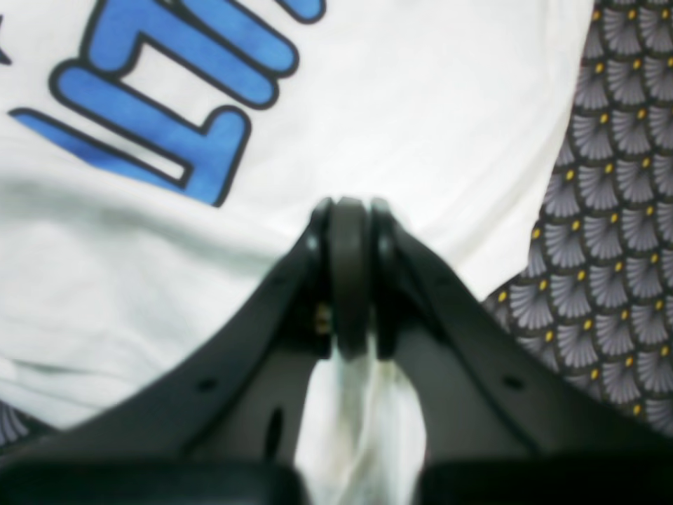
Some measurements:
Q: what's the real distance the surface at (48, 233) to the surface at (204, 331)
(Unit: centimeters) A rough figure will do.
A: Approximately 7 centimeters.
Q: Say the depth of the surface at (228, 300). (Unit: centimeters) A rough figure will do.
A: The depth is 17 centimeters.
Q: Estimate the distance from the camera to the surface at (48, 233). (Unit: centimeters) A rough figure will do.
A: It's roughly 15 centimeters from the lens.
